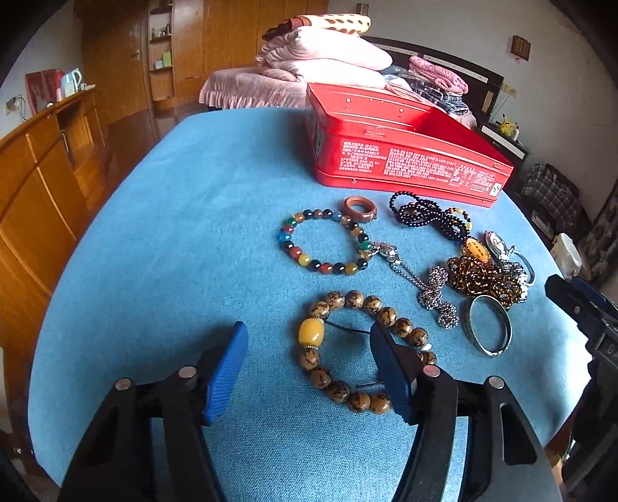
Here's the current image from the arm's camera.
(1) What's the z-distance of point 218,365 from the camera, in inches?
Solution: approx. 3.1 inches
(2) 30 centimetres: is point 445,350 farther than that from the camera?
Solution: no
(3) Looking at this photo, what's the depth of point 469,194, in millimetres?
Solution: approx. 226 millimetres
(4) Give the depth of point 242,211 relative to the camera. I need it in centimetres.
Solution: approx. 18.4 centimetres
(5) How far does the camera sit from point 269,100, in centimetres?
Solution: approx. 96.6 centimetres
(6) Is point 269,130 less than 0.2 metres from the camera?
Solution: no
